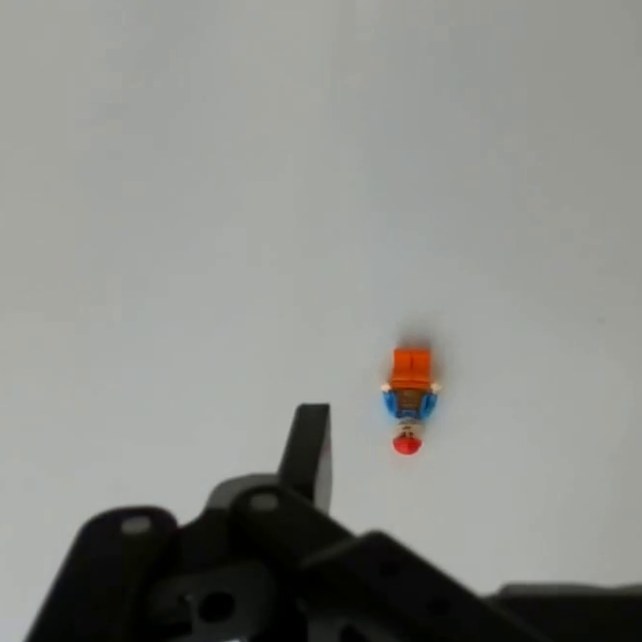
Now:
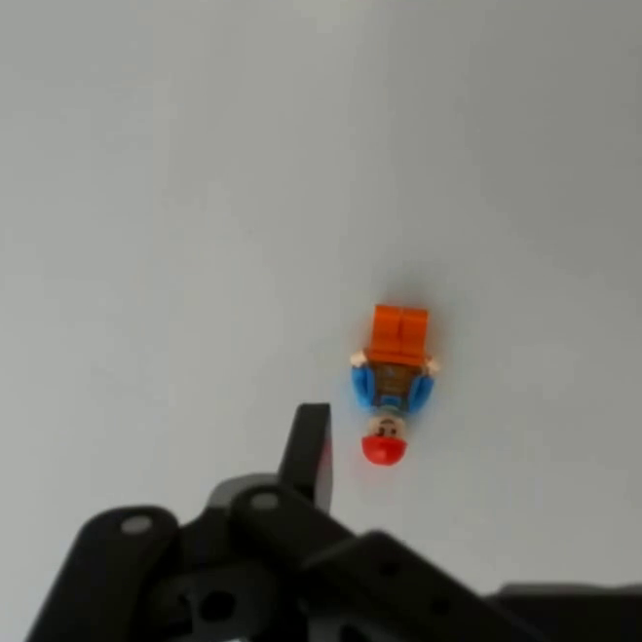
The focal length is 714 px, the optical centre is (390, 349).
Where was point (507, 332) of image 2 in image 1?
[487, 355]
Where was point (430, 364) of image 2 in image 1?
[433, 386]
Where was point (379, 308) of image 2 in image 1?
[396, 351]
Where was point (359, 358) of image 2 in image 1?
[386, 387]
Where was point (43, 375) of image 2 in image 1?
[194, 416]
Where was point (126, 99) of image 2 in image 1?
[217, 228]
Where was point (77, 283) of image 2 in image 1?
[205, 356]
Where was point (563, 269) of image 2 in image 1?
[525, 305]
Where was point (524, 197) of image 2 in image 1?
[494, 256]
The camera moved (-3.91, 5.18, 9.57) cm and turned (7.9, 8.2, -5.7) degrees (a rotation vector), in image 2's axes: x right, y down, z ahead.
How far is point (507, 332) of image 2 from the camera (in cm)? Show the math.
Match in image 1: (487, 355)
Lens distortion: small
Corrected for the turn = (487, 355) rotated by (-7.9, -8.2, 5.7) degrees = (379, 458)
Parallax in x = 379 - 507 = -128 px
Pixels from centre = 379 - 390 = -11 px
Depth = (focal length × move right - pixels from centre × move ahead) / parallax = (714 × (-3.91) - (-11) × 9.57) / (-128) = (-2791.74 - (-105.27)) / (-128) = -2686.47 / (-128) = 21.0 cm
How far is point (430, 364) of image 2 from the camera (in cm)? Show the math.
Match in image 1: (433, 386)
Lens distortion: small
Corrected for the turn = (433, 386) rotated by (-7.9, -8.2, 5.7) degrees = (322, 485)
Parallax in y = 485 - 364 = 121 px
Pixels from centre = 485 - 349 = 136 px
Depth = (focal length × move down - pixels from centre × move ahead) / parallax = (714 × 5.18 - 136 × 9.57) / 121 = (3698.52 - 1301.52) / 121 = 2397 / 121 = 19.8 cm
